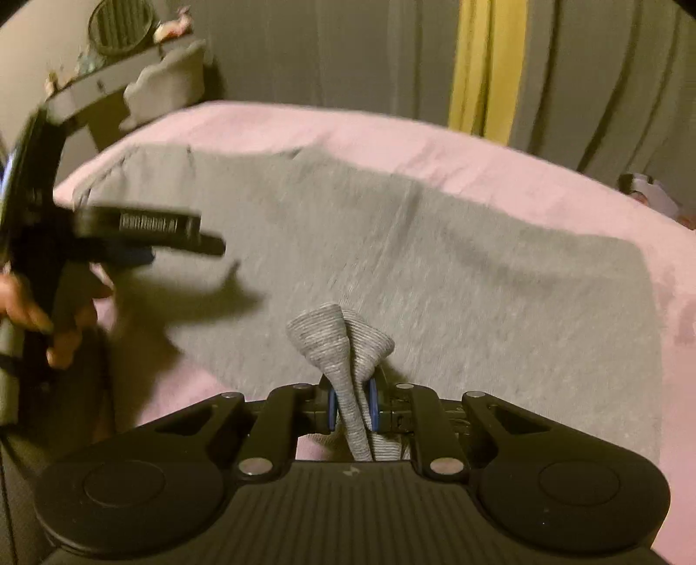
- the spot at pixel (572, 404) z-depth: 15.8 centimetres
- real distance the spot at pixel (112, 111) to the spot at pixel (583, 426): 180.2 centimetres
- the spot at pixel (112, 111) vs the spot at pixel (427, 400) closest: The spot at pixel (427, 400)
